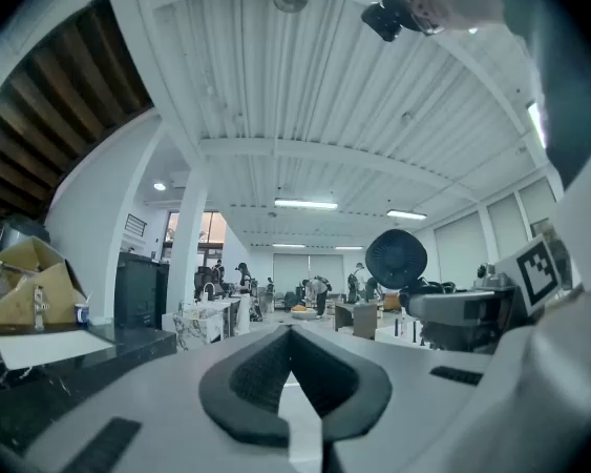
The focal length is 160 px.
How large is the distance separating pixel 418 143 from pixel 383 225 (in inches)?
113.37

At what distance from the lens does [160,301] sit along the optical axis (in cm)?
135.5

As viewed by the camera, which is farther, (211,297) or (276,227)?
(276,227)

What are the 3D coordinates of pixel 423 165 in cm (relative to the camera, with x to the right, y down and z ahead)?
(215.4, -120.3, 216.4)

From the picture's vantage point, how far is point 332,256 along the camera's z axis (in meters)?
4.991

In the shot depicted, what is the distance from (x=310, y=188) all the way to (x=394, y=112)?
1859 mm

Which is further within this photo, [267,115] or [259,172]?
[259,172]

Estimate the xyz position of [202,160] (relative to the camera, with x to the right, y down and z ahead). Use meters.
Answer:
(-1.233, -1.036, 1.815)

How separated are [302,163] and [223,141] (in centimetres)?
118.1

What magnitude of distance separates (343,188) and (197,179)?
98.40 inches

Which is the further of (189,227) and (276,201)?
(276,201)

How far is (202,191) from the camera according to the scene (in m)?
1.886

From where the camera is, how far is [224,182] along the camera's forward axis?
2.651 metres

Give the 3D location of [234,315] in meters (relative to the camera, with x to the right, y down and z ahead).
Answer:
(-1.148, 1.509, 2.676)

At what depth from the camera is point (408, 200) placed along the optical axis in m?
3.226

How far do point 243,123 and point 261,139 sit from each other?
0.311 m

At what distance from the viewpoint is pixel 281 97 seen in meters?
1.324

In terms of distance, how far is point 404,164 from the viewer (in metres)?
2.169

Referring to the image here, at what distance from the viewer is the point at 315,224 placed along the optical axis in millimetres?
4505

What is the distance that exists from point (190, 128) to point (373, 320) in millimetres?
3853

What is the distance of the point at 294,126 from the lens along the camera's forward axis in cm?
170.2

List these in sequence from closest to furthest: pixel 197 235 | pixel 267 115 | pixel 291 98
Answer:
pixel 291 98, pixel 267 115, pixel 197 235

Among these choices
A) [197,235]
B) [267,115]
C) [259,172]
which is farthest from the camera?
[259,172]
